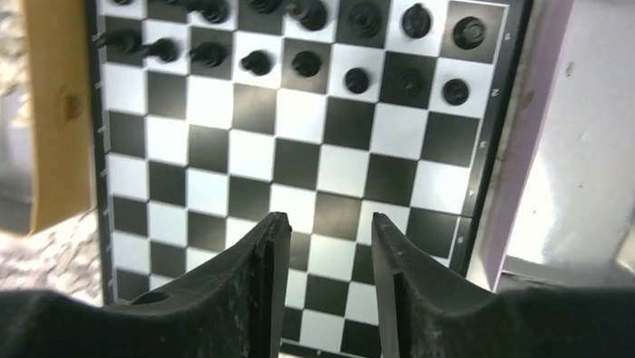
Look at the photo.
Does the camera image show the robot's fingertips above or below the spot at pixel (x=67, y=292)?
above

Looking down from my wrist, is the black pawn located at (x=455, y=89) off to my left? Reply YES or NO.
NO

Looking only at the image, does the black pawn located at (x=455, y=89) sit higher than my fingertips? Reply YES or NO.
YES

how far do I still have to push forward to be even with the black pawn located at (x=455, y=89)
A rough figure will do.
~10 centimeters

